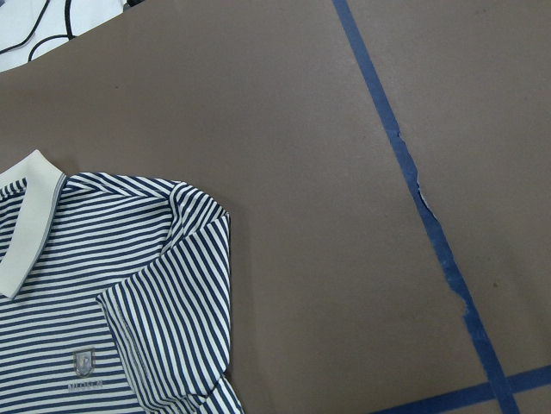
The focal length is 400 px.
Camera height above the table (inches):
11.4
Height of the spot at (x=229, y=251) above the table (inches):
0.0
